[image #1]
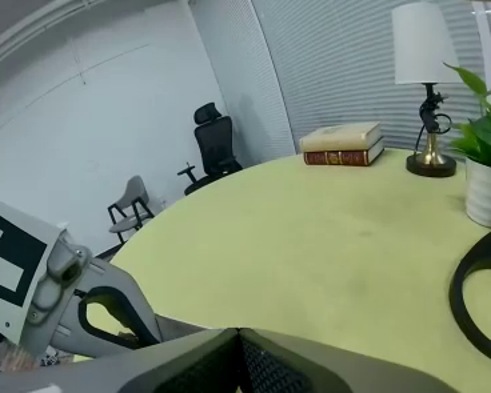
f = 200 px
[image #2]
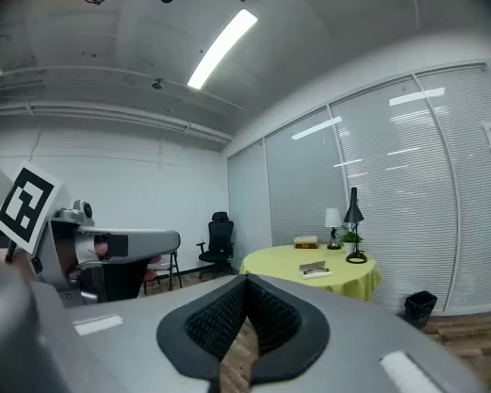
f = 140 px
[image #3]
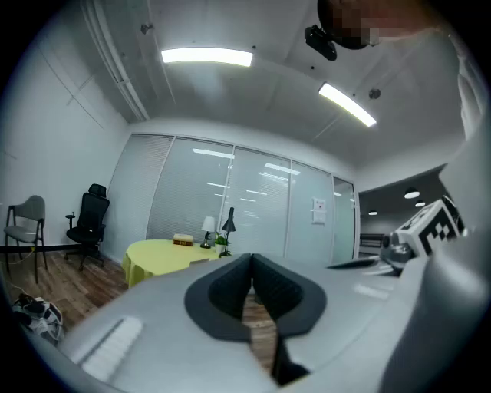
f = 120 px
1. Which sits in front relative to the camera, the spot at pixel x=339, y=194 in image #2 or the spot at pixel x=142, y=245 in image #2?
The spot at pixel x=142, y=245 in image #2
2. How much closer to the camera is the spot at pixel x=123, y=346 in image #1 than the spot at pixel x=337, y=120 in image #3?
196.3 cm
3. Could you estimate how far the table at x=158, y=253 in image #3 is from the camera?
73.4 cm
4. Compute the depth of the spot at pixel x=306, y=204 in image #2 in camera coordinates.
167.6 cm
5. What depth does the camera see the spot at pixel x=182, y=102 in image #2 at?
256.1 cm
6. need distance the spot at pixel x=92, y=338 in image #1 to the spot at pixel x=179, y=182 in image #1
239.4 cm
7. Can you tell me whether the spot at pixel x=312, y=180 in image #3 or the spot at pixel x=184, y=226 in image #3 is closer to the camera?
The spot at pixel x=184, y=226 in image #3
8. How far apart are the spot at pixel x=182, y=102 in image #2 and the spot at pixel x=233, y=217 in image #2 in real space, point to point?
267.6 cm
